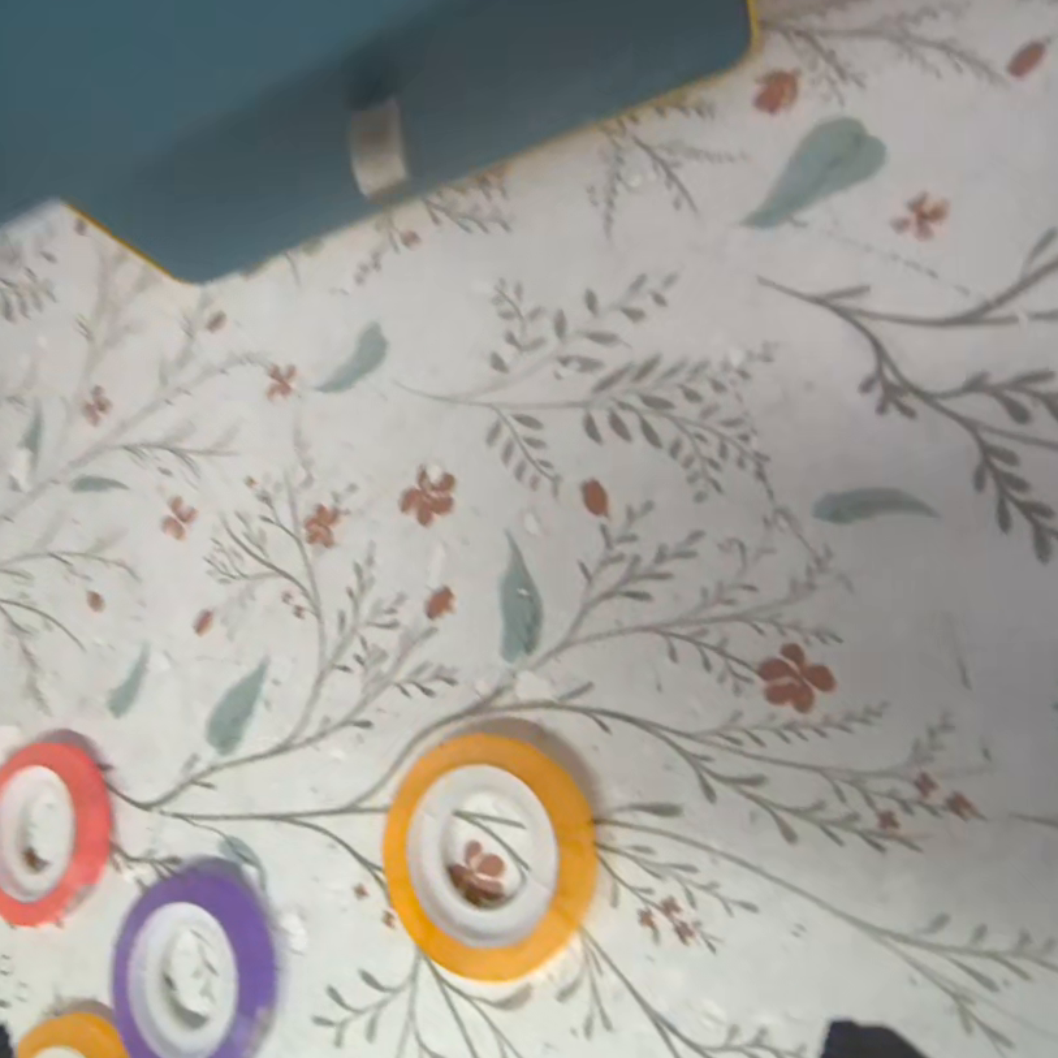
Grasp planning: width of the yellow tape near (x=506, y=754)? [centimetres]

Around 5.6 centimetres, I'd say.

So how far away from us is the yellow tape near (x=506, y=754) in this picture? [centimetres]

The depth is 22.1 centimetres.

